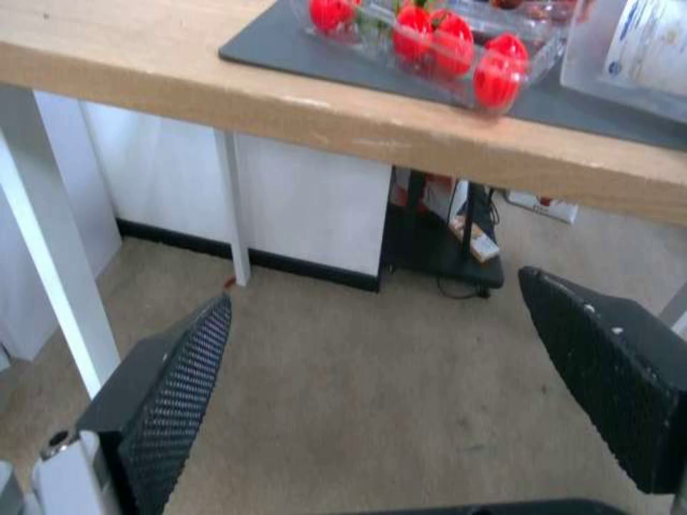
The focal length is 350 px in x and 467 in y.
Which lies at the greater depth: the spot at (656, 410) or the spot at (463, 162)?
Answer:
Looks like the spot at (463, 162).
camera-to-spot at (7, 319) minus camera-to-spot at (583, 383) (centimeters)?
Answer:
Something like 71.4 centimeters.
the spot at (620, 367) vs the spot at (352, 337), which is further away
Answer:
The spot at (352, 337) is further away.
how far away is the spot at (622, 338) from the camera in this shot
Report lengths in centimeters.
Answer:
About 7.5 centimeters.
